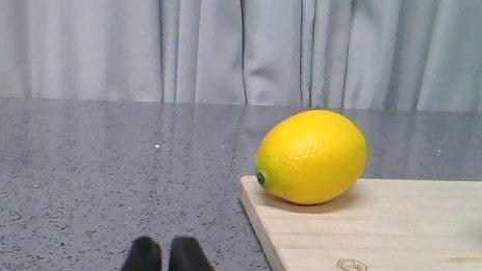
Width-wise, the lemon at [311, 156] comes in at 7.9 centimeters.
